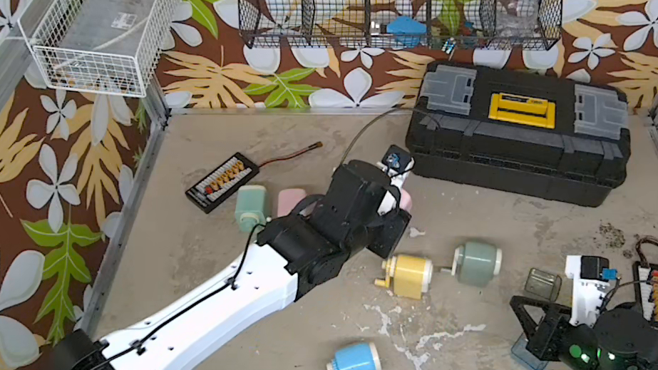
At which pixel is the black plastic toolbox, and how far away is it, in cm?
(558, 135), 94.6 cm
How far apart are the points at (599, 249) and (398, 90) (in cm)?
56.0
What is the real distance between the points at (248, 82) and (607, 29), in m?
0.798
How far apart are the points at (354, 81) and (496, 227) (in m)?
0.462
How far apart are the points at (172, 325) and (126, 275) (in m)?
0.627
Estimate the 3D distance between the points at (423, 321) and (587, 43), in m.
0.682
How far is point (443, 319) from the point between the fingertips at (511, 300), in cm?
19.5
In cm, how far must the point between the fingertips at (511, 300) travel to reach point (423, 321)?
20.9
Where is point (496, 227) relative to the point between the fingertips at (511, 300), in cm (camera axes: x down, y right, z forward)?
-7.3, 3.8, 27.6
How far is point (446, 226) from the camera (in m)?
1.034
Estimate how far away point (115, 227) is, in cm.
108.4
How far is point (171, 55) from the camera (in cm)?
114.6
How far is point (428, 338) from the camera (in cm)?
89.3
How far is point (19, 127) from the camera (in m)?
0.784
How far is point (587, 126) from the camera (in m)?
0.954
